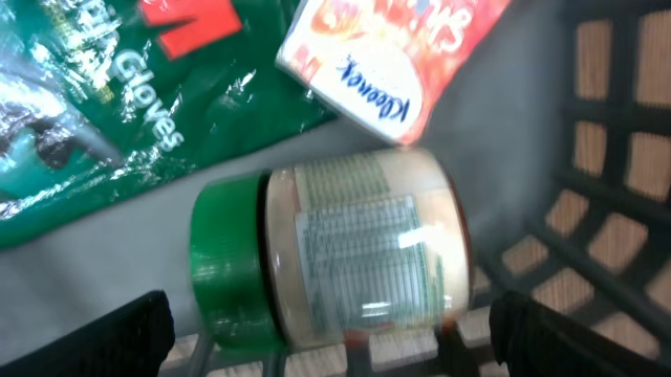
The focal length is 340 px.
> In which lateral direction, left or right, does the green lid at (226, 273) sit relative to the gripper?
Pretty sure it's left.
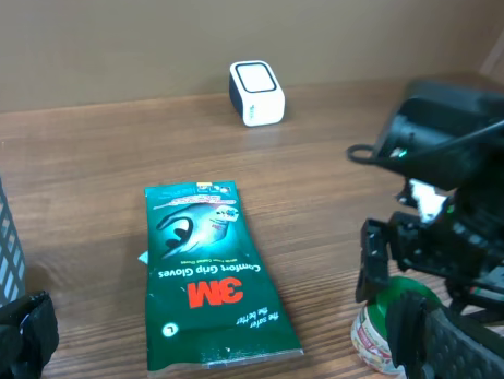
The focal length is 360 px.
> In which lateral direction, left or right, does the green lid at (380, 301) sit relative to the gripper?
Pretty sure it's right.
